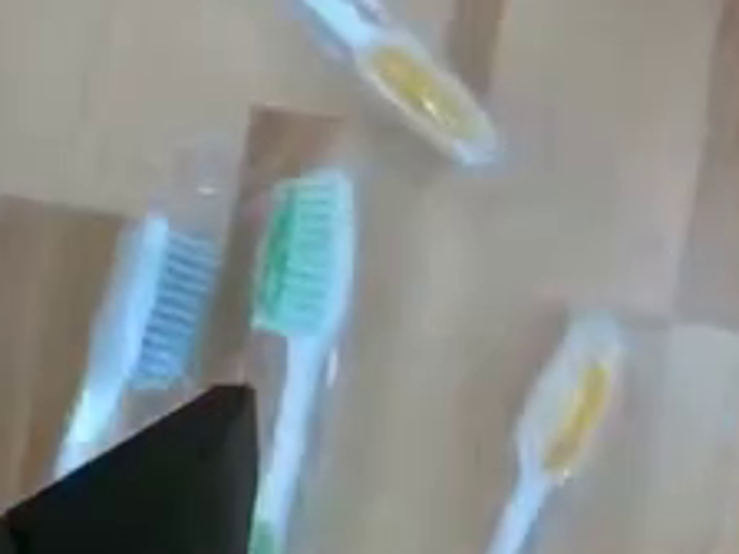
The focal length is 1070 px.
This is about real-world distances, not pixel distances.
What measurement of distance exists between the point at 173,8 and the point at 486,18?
0.198 ft

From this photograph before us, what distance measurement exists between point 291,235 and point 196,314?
24 millimetres

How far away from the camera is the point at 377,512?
202mm

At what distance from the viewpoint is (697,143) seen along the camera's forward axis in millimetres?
210

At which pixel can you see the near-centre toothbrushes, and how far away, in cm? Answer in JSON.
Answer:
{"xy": [513, 516], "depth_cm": 20.4}

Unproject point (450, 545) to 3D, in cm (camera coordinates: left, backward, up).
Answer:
(-1.5, -20.3, -5.1)

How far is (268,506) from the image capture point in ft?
0.654

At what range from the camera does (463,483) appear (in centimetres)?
20.4

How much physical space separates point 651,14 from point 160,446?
0.156 m

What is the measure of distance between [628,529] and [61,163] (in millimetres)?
128

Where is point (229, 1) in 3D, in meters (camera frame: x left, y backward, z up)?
(0.027, -0.204, 0.053)

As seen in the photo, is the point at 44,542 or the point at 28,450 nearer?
the point at 44,542

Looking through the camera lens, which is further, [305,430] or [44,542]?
[305,430]

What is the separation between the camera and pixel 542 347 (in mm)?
206

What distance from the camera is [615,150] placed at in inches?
8.21

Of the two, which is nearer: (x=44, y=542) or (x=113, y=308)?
(x=44, y=542)

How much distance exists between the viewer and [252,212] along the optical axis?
0.201 m

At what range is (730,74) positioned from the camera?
211 mm
